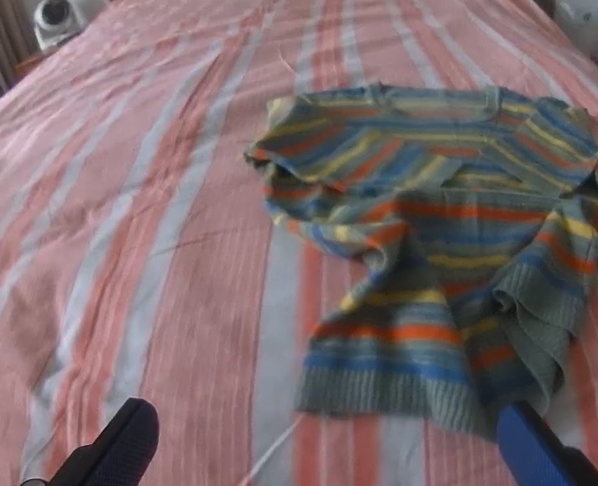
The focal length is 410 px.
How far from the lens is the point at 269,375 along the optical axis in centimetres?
24.8

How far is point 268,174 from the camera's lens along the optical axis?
376mm

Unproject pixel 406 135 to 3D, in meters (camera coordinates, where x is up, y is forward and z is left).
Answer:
(0.118, 0.420, -0.115)

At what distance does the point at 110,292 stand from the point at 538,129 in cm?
48.1

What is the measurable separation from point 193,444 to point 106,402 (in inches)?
2.91

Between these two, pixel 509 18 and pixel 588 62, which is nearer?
pixel 588 62

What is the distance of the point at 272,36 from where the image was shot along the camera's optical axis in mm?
724

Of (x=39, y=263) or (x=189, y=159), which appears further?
(x=189, y=159)

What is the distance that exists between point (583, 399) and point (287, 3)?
1.06 m

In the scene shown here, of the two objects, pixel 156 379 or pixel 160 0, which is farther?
pixel 160 0

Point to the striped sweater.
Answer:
[435,247]

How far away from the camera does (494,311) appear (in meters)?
0.24

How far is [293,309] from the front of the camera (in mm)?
279

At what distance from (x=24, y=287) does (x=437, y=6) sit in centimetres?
101.9

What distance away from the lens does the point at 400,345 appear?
0.784 feet

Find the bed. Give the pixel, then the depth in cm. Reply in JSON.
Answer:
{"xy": [172, 221], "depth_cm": 36.2}

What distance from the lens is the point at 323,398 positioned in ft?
0.75

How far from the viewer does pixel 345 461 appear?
0.21 metres

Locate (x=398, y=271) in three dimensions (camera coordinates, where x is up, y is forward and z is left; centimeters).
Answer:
(-1.8, 25.1, -6.2)
